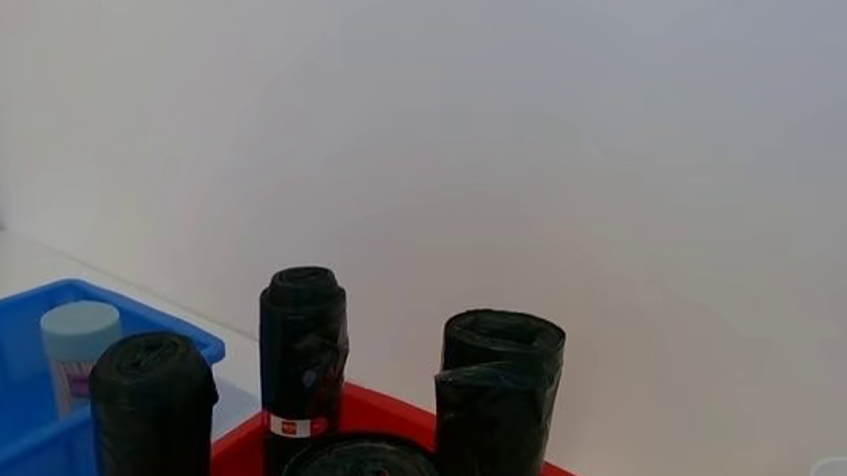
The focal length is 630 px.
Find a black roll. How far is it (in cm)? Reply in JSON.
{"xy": [302, 321], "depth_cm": 27.5}
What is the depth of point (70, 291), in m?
0.49
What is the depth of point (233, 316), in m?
0.58
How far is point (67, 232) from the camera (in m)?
0.71
